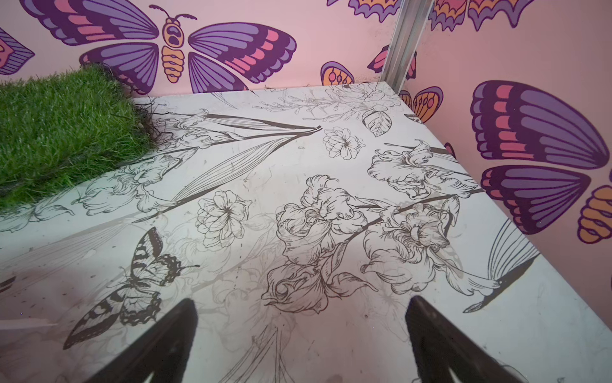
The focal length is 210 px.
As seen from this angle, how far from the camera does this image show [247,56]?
0.373m

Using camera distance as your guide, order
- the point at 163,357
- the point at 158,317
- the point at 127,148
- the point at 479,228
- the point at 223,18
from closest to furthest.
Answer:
the point at 163,357 → the point at 158,317 → the point at 479,228 → the point at 127,148 → the point at 223,18

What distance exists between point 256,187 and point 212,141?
0.335 ft

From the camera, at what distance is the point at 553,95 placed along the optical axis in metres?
0.215

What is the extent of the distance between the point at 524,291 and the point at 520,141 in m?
0.159

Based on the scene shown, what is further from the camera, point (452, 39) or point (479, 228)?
point (452, 39)

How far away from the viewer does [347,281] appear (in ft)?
0.602

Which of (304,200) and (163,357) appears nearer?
(163,357)

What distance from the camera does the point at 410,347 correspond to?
0.510 ft

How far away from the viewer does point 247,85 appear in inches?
15.96

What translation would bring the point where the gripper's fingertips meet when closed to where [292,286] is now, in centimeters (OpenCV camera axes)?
(-0.7, 2.6, 8.4)

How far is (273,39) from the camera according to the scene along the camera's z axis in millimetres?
364

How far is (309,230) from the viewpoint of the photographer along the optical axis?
0.699 feet

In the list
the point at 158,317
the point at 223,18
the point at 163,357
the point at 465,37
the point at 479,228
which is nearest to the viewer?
the point at 163,357

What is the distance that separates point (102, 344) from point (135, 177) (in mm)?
156

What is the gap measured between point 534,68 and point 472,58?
82 millimetres

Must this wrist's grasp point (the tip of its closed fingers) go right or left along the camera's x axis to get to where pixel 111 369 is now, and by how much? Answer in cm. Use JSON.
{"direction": "left", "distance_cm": 5.4}

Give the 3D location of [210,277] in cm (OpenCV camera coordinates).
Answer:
(-7.6, 7.0, 18.1)

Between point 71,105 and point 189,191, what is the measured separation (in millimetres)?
193

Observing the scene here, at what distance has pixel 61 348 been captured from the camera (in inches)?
5.83

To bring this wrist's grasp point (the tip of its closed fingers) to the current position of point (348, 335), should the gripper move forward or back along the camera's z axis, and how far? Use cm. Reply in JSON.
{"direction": "forward", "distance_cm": 6.4}

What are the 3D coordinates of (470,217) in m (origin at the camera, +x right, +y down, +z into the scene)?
(0.182, 0.029, 0.230)

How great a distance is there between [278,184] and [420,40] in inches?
14.29

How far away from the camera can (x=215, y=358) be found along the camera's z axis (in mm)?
146

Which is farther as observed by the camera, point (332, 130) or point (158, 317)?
point (332, 130)

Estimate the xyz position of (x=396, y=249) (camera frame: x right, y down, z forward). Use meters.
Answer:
(0.091, 0.055, 0.204)

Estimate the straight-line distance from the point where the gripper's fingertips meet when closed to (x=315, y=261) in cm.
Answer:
10.0
